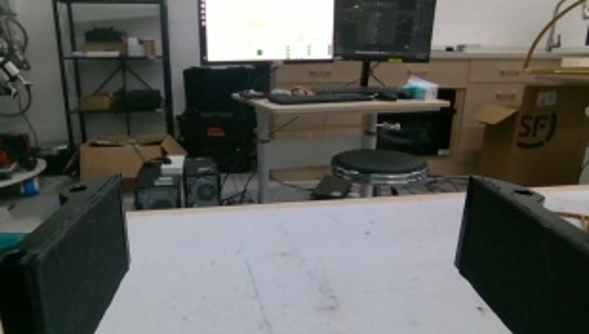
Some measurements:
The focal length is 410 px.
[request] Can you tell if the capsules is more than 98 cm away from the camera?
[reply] I can't spot any capsules.
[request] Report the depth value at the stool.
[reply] about 132 cm
